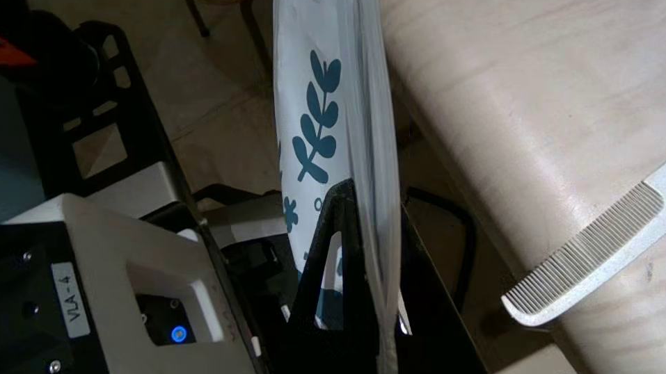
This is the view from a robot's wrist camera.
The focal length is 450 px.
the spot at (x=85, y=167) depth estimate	549 millimeters
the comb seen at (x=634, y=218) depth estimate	243 millimeters
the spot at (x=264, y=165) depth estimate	1148 millimeters
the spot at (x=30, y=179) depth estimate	1076 millimeters
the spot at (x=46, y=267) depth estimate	224 millimeters
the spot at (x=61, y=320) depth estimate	215 millimeters
